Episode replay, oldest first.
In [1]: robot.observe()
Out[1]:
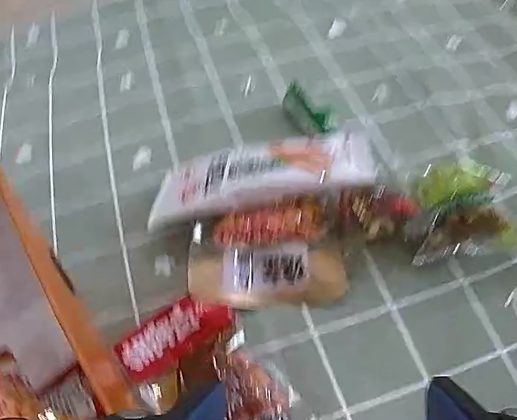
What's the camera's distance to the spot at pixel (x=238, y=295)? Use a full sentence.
The distance between the lens and the spot at pixel (x=238, y=295) is 303mm.
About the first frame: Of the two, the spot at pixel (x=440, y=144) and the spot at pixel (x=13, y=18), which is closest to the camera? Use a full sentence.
Between the spot at pixel (x=440, y=144) and the spot at pixel (x=13, y=18), the lens is nearest to the spot at pixel (x=440, y=144).
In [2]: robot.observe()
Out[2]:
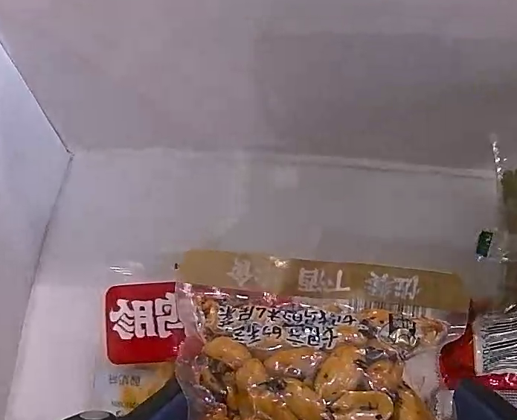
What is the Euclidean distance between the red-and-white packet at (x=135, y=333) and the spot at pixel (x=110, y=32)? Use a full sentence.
The distance of the red-and-white packet at (x=135, y=333) from the spot at pixel (x=110, y=32) is about 104mm.
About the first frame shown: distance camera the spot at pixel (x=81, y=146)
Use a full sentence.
The spot at pixel (x=81, y=146) has a depth from the camera of 411mm.
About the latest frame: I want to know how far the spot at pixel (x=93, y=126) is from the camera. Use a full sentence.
Measured from the camera, the spot at pixel (x=93, y=126) is 235mm away.
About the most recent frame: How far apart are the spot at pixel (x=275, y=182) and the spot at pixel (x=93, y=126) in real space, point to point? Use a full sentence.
From the spot at pixel (x=275, y=182) to the spot at pixel (x=93, y=126) it is 84mm.
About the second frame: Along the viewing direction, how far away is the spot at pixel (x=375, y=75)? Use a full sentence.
The camera sees the spot at pixel (x=375, y=75) at a depth of 184mm.
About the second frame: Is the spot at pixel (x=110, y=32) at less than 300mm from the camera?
yes
